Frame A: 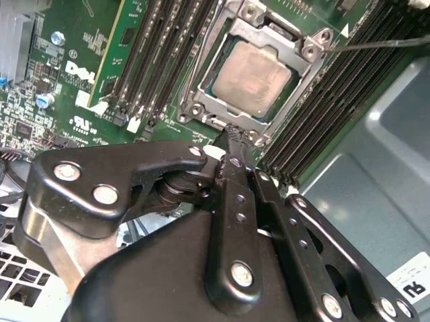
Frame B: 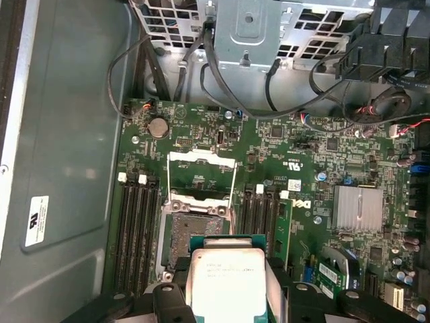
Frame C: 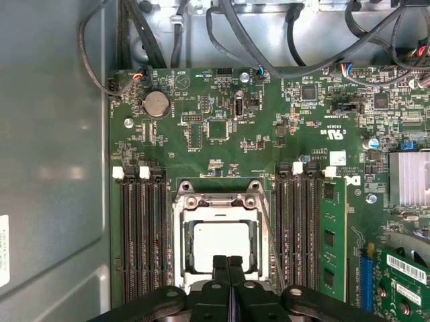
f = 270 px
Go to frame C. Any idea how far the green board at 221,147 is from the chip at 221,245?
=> about 7.6cm
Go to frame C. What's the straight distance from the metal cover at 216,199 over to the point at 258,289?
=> about 10.2cm
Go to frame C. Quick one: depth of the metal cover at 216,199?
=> about 20.9cm
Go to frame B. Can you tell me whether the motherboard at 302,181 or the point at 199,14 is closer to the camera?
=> the point at 199,14
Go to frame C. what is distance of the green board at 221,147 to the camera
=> about 21.5cm
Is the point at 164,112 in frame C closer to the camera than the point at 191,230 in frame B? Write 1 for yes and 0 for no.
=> 1
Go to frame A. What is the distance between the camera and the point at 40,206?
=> about 6.6cm
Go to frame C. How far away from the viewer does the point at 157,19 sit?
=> about 23.5cm
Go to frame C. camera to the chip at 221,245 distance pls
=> about 20.6cm
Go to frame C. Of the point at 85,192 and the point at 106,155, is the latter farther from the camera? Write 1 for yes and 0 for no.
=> 1
